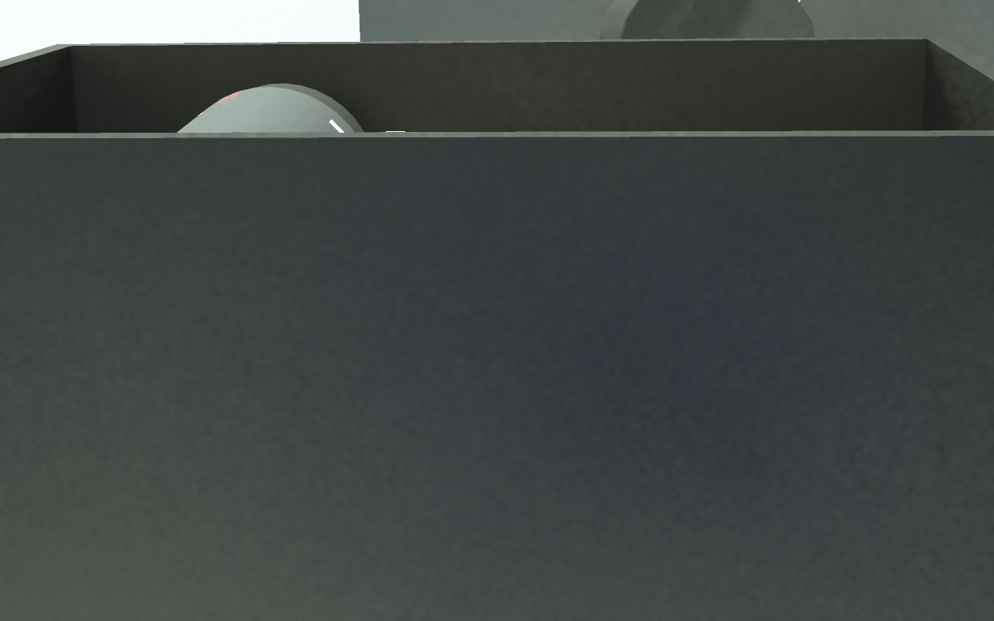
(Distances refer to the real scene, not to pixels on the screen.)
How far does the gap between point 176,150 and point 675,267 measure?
112mm

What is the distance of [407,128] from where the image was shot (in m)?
0.535

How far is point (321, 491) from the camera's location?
0.364 metres

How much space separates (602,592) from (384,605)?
0.051 metres

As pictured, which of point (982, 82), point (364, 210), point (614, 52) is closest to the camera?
point (364, 210)

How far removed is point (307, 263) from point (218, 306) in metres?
0.023

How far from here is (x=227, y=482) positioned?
36.6cm

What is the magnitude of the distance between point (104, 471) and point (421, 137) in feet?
0.359

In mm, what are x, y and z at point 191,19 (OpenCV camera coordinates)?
(-527, -503, 2726)

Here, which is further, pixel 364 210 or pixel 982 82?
pixel 982 82

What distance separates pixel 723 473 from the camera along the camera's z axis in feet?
1.161

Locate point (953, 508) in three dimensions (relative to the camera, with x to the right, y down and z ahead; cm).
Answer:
(10.1, 4.4, 35.1)

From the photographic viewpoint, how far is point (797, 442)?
1.149 feet

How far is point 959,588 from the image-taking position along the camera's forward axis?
356mm

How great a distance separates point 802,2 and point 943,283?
76.4cm

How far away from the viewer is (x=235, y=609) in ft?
1.229

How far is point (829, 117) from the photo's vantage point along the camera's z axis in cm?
52.1

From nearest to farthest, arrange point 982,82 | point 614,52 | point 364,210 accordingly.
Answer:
point 364,210, point 982,82, point 614,52

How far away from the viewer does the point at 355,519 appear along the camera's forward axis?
36.5 cm

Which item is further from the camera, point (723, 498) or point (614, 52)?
point (614, 52)

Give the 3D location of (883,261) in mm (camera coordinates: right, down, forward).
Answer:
(82, -11, 338)

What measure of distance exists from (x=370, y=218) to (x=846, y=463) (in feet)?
0.388
